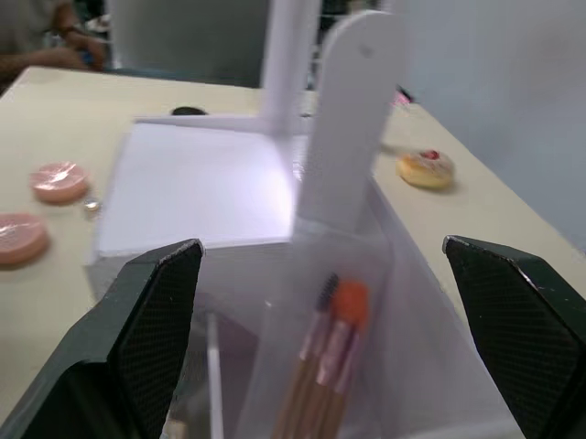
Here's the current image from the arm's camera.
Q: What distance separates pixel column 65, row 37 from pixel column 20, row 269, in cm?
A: About 88.7 cm, straight-line.
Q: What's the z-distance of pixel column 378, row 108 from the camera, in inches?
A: 6.3 in, roughly.
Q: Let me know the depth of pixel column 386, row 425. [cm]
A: It's about 22.9 cm away.
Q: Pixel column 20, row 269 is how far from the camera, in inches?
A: Its depth is about 11.9 in.
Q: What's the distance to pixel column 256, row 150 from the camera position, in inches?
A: That's 11.5 in.
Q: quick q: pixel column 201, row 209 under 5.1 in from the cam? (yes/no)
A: no
